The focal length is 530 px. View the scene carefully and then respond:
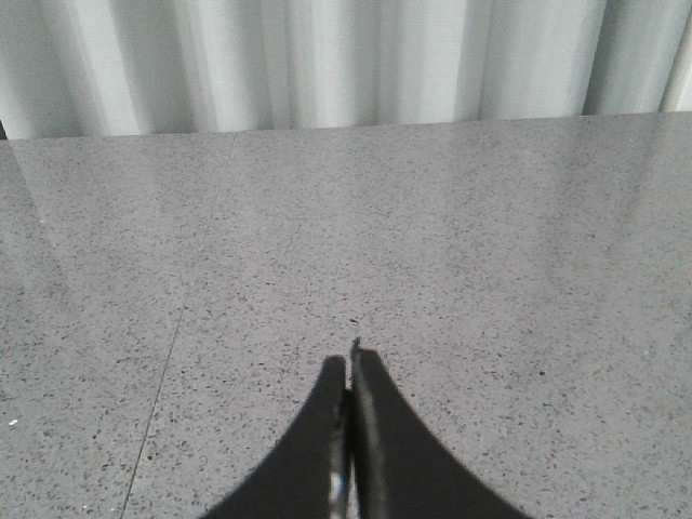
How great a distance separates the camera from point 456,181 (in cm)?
54.8

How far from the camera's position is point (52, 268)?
0.436 metres

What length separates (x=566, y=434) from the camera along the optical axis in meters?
0.298

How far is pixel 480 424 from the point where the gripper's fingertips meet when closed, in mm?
214

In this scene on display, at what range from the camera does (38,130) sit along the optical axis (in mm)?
672

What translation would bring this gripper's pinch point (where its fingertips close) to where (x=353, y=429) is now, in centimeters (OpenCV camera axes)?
(-0.1, -0.1, -2.6)

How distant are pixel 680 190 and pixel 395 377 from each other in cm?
37.5

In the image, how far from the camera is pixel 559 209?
498mm

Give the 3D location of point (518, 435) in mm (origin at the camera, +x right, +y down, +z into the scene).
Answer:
(98, 105, 298)

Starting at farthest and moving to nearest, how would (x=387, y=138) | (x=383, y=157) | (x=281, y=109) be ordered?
1. (x=281, y=109)
2. (x=387, y=138)
3. (x=383, y=157)

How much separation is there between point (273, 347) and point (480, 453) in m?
0.145

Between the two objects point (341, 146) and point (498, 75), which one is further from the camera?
point (498, 75)

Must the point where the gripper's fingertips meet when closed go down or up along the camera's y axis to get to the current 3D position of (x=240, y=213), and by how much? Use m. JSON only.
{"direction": "up", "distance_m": 0.064}

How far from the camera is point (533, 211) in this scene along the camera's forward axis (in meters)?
0.495

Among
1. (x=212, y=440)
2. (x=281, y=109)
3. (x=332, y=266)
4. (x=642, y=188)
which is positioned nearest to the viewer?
(x=212, y=440)

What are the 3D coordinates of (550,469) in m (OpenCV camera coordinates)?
(0.109, 0.117, 0.281)

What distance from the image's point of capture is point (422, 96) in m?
0.671

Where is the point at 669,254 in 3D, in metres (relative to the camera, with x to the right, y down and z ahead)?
(0.265, 0.006, 0.435)

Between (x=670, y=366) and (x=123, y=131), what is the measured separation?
24.48 inches

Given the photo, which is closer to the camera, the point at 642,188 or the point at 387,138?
the point at 642,188

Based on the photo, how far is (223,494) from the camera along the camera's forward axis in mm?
273

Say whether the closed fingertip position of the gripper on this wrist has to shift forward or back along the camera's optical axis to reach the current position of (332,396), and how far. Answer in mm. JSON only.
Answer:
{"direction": "back", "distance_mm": 24}

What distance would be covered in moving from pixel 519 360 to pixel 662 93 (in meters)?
0.527

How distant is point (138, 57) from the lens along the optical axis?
0.623 metres

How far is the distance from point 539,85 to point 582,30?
75mm

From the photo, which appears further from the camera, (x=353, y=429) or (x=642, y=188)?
(x=642, y=188)

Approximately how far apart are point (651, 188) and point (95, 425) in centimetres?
51.9
